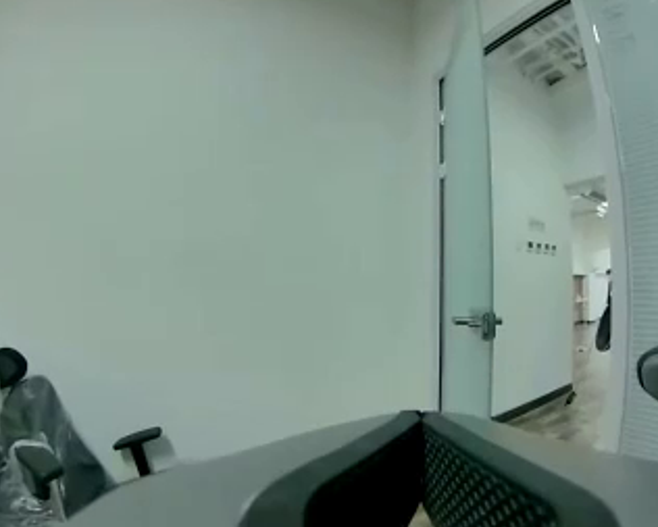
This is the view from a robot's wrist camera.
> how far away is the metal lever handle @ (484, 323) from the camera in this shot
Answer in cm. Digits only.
66.1
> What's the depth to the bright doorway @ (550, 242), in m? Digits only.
1.969
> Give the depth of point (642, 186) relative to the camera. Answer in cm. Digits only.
58.3
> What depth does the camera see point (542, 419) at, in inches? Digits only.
70.9
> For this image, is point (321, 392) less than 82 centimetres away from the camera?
no
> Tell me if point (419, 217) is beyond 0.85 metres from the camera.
yes
